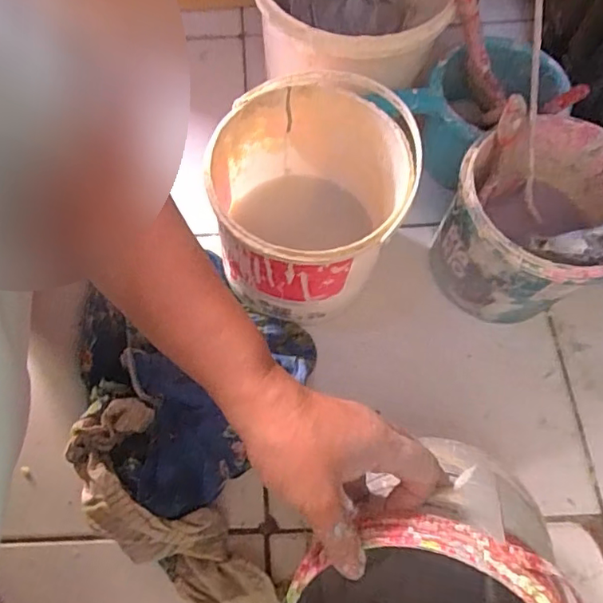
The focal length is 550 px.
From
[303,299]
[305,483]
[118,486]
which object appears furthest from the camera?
[303,299]

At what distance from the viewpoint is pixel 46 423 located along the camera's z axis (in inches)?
21.48

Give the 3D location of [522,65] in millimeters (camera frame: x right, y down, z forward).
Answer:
(239, -259, 609)

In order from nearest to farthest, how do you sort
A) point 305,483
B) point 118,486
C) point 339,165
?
1. point 305,483
2. point 118,486
3. point 339,165

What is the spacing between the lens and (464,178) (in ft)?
1.632

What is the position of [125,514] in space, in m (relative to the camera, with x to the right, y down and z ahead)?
(-0.147, 0.176, 0.453)

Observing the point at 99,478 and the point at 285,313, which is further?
the point at 285,313

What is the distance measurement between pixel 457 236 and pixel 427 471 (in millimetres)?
277

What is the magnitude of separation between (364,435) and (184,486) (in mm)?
222

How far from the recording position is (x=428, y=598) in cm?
42.9

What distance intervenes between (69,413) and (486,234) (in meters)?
0.438

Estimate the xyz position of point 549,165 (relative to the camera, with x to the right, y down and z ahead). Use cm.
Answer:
(24.9, -14.0, 57.6)

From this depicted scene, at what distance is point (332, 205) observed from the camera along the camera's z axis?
24.66 inches

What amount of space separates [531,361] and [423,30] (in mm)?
351

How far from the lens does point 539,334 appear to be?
2.004 feet

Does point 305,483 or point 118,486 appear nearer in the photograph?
point 305,483

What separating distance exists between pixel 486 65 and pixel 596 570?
483 millimetres

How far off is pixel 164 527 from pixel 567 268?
0.394 m

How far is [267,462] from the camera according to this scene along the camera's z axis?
0.296m

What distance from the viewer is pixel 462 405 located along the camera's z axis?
590mm

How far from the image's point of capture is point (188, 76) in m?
0.717

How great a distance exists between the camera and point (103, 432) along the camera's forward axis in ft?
1.610

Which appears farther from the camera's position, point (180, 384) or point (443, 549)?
point (180, 384)
